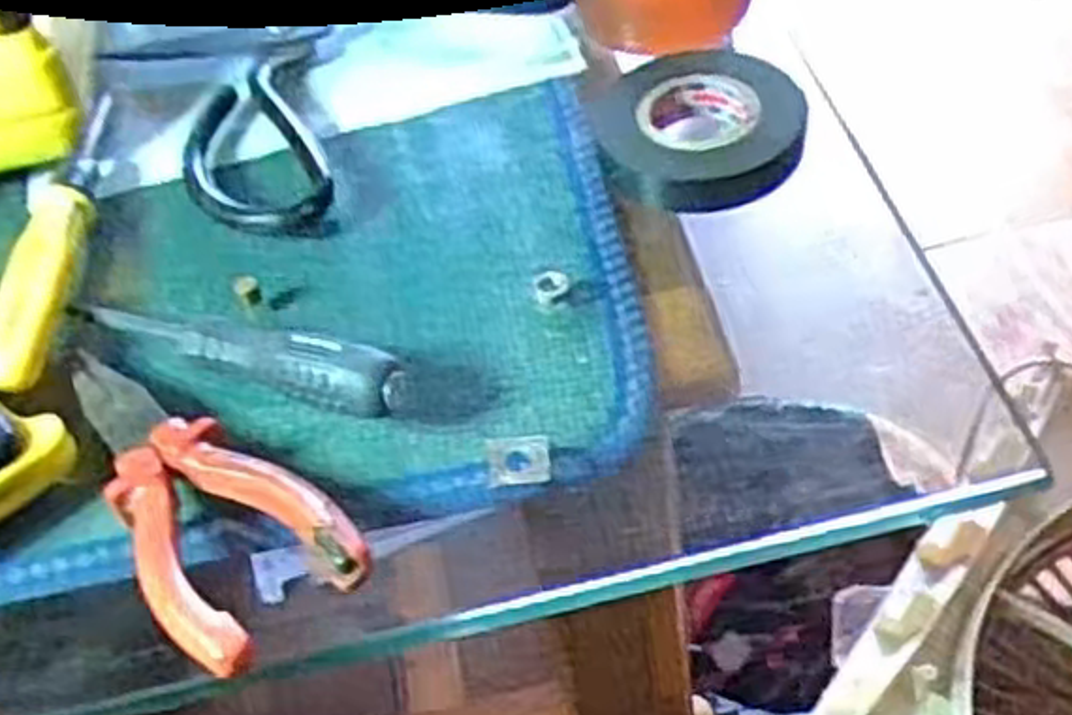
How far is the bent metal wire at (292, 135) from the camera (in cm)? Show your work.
Edges: (290, 47), (290, 232)
True size across the view ≈ 6.8 cm
Size in pixels = 232 - 47 = 185 px
Focal length ≈ 1310 px
Distance = focal length × true size / size in pixels = 1310 × 6.8 / 185 = 48.2 cm
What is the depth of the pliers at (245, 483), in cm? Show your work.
Edges: (75, 393), (252, 641)
True size across the view ≈ 8.6 cm
Size in pixels = √((252 - 75)² + (641 - 393)²) = 305 px
Distance = focal length × true size / size in pixels = 1310 × 8.6 / 305 = 36.9 cm
